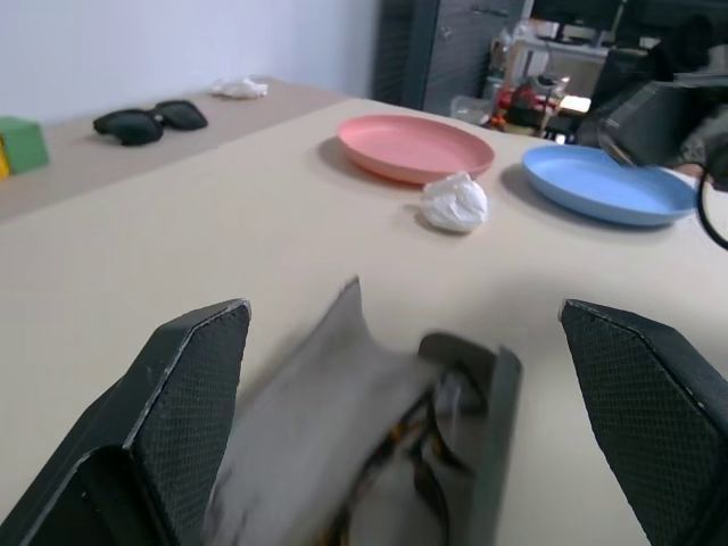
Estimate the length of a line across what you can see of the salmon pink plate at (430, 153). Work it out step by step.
Physical size ≈ 18.2 cm
Edge pixels: (338, 135), (489, 165)
Apparent size = √((489 − 338)² + (165 − 135)²) = 154 px
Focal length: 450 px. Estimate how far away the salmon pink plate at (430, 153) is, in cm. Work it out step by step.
Depth = focal length × physical size / apparent size = 450 × 18.2 / 154 = 53.2 cm
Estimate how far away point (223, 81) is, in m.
0.694
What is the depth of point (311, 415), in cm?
22.0
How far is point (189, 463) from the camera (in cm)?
6.9
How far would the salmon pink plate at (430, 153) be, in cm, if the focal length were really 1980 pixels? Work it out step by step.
Depth = focal length × physical size / apparent size = 1980 × 18.2 / 154 = 234.0 cm
